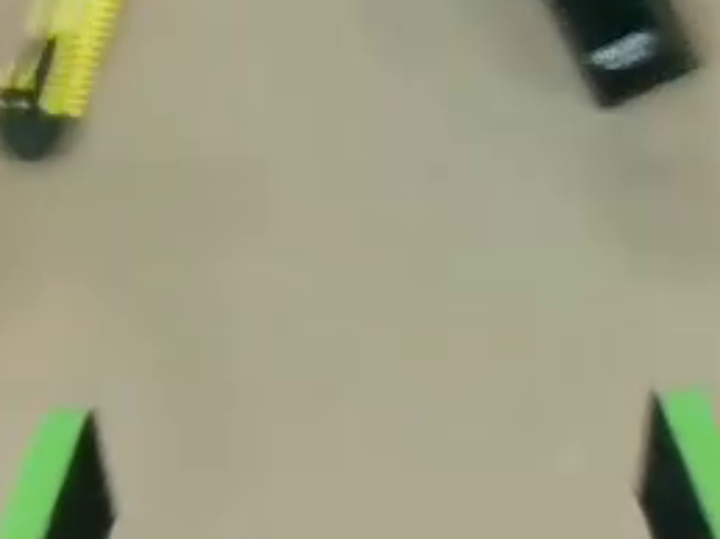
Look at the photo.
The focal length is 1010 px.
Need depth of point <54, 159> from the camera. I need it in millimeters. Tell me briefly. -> Depth: 383 millimeters.
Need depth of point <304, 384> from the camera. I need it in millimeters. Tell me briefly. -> Depth: 366 millimeters.
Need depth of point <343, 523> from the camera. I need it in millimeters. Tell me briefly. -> Depth: 376 millimeters.
